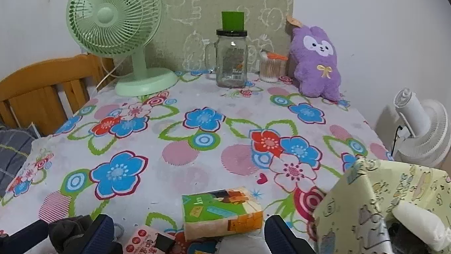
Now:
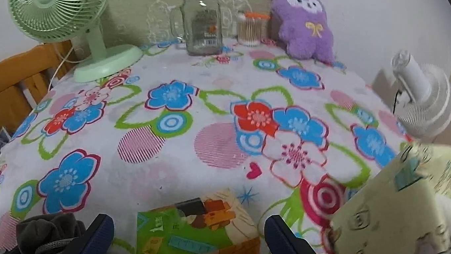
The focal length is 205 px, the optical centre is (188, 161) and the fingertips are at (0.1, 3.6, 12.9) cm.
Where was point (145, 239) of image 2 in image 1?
[190, 207]
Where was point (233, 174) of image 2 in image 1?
[247, 180]
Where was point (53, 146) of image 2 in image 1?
[103, 145]
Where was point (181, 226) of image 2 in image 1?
[214, 202]
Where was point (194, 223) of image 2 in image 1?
[222, 201]
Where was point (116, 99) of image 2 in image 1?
[158, 116]
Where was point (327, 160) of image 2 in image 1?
[317, 177]
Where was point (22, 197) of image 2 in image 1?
[73, 181]
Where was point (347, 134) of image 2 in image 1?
[337, 159]
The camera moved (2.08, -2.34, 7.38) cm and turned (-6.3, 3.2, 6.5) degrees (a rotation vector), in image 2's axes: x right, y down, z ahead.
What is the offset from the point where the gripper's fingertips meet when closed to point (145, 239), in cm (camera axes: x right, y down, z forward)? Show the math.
Match in image 1: (190, 207)
Lens distortion: small
Corrected for the turn = (190, 207) rotated by (6.3, -3.2, -6.5) degrees = (182, 184)
Parallax in y = 184 − 239 = -55 px
Pixels from centre = 184 − 161 = 23 px
Depth = (focal length × move down − pixels from centre × move ahead) ÷ parallax = (205 × (-2.34) − 23 × 7.38) ÷ (-55) = (-479.7 − 169.74) ÷ (-55) = -649.44 ÷ (-55) = 11.8 cm
Right of the camera ≈ -2.7 cm
Down from the camera ≈ 4.8 cm
From the fingertips = (right, down, depth) − fingertips = (-2.7, 4.8, 11.8) − (0.1, 3.6, 12.9) = (-2.8, 1.2, -1.1) cm
If I closed now, would that point be between the fingertips? maybe
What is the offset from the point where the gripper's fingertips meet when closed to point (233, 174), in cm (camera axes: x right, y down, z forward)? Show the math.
Match in image 1: (247, 180)
Lens distortion: small
Corrected for the turn = (247, 180) rotated by (6.3, -3.2, -6.5) degrees = (235, 151)
Parallax in y = 151 − 174 = -23 px
Pixels from centre = 151 − 161 = -10 px
Depth = (focal length × move down − pixels from centre × move ahead) ÷ parallax = (205 × (-2.34) − (-10) × 7.38) ÷ (-23) = (-479.7 − (-73.8)) ÷ (-23) = -405.9 ÷ (-23) = 17.6 cm
Right of the camera = (x − centre x) × depth ÷ focal length = (233 − 188) × 17.6 ÷ 205 = 3.9 cm
Down from the camera = (y − centre y) × depth ÷ focal length = (174 − 161) × 17.6 ÷ 205 = 1.1 cm
From the fingertips = (right, down, depth) − fingertips = (3.9, 1.1, 17.6) − (0.1, 3.6, 12.9) = (3.8, -2.5, 4.7) cm
If I closed now, would that point be between the fingertips? no
